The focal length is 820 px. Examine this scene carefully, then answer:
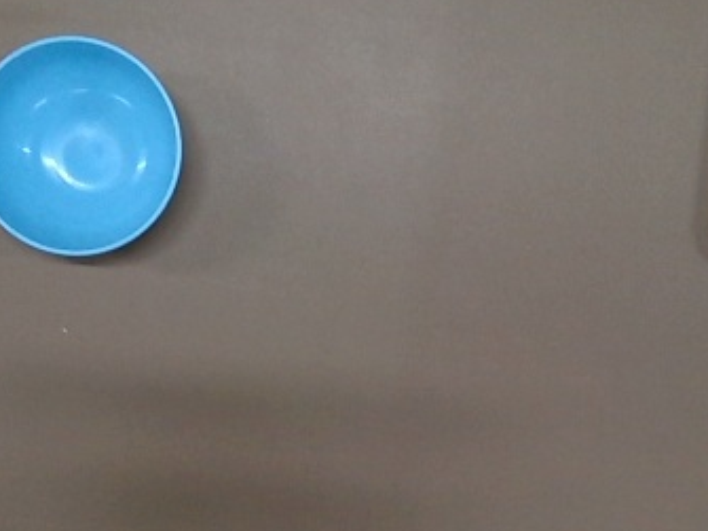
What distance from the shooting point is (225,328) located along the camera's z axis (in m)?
0.567

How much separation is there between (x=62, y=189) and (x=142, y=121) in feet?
0.235

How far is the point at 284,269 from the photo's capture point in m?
0.568

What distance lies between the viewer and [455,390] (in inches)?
23.00

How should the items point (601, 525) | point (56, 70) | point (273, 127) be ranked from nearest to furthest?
1. point (56, 70)
2. point (273, 127)
3. point (601, 525)

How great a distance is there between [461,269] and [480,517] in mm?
180

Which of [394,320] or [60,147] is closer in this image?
[60,147]

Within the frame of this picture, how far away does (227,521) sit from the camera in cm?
57.5

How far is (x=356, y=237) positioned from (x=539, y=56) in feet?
0.571

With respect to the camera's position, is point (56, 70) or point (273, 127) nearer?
point (56, 70)

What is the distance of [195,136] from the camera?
1.826 ft

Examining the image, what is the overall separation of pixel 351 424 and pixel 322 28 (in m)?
0.272

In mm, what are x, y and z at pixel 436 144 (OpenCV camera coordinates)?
(55, -81, 572)

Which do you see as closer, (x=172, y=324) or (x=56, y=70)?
(x=56, y=70)

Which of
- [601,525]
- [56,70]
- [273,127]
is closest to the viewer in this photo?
[56,70]

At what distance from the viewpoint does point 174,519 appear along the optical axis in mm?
572

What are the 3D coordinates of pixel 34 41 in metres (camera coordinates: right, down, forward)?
(-0.214, -0.150, 0.542)

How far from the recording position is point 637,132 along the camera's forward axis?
584 millimetres

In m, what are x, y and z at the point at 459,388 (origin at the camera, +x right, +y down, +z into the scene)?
(0.074, 0.088, 0.584)

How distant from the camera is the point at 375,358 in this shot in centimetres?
57.8

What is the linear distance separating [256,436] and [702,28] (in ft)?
1.360

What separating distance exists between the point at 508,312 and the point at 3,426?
0.366 metres

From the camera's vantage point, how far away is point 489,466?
23.23 inches
